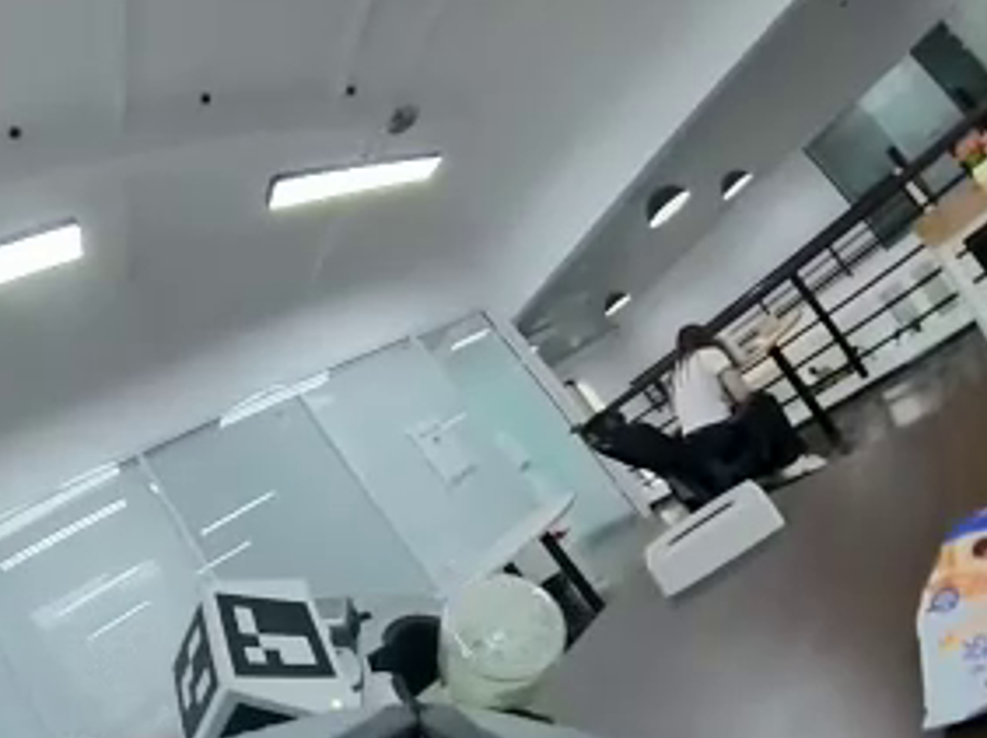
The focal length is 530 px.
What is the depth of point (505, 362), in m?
4.64
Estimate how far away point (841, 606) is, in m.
0.46
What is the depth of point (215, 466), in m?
3.11
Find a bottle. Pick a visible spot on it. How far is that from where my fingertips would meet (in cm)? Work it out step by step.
Where the fingertips would meet: at (387, 700), depth ≈ 10.7 cm
Bottle: at (502, 638), depth ≈ 26.1 cm
Forward = object depth - fingertip depth = 26.1 - 10.7 = 15.4 cm
Right of the fingertips ≈ 4.9 cm
Down from the fingertips ≈ 4.3 cm
Distance = √(forward² + right² + down²) = √(15.4² + 4.9² + 4.3²) = 16.7 cm
